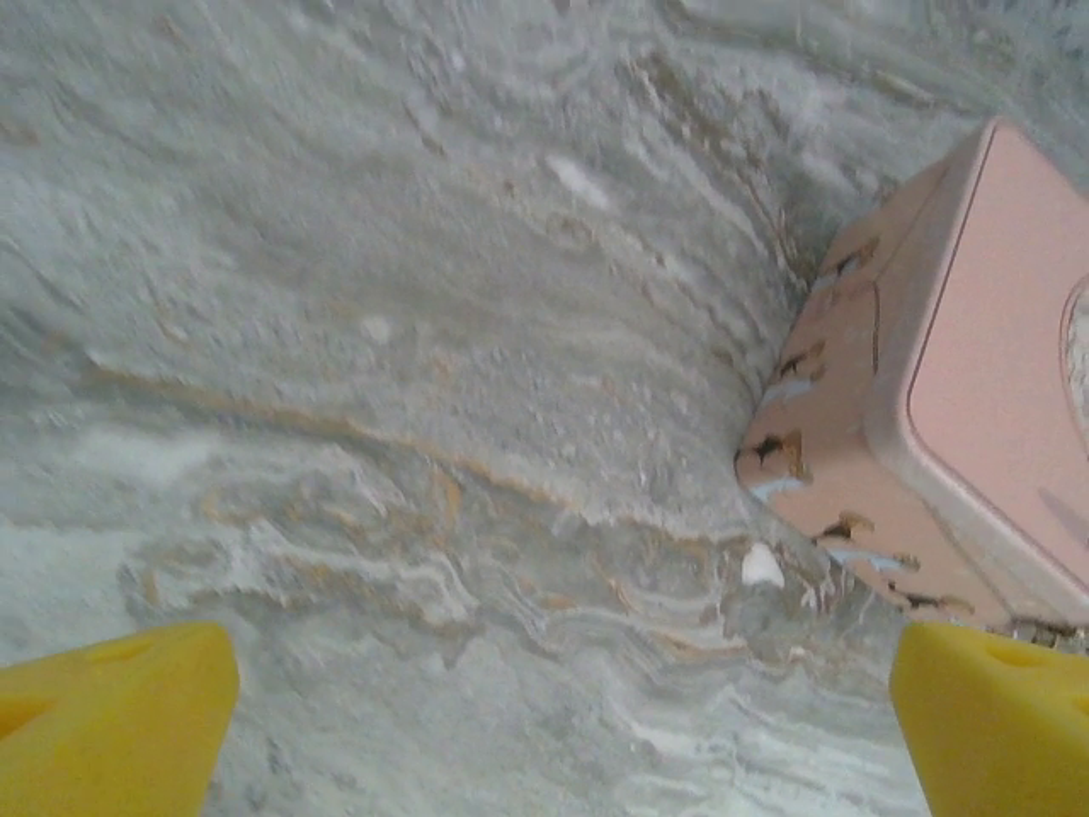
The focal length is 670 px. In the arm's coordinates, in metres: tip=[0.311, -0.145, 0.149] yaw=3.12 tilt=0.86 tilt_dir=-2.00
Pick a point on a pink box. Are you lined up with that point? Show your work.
Pink box: pixel (916, 441)
Going straight down, the gripper lands at: (383, 646)
Gap right in the picture ≈ 0.142 m
Gap up in the picture ≈ 0.059 m
Picture right, in the arm's axes = (cos(yaw), sin(yaw)) = (cos(3.12), sin(3.12)) = (-1.000, 0.022)
Picture up, in the arm's axes = (-sin(yaw), cos(yaw)) = (-0.022, -1.000)
Move = gap right * picture right + gap up * picture up = 0.142 * (-1.000, 0.022) + 0.059 * (-0.022, -1.000) = (-0.143, -0.056) m
New position = tip + move = (0.311, -0.145) + (-0.143, -0.056) = (0.168, -0.201) m
Distance to move = sqrt((-0.143)^2 + (-0.056)^2) = 0.154 m
Lined up (within 0.02 m)? 0.154 >= 0.02, so no
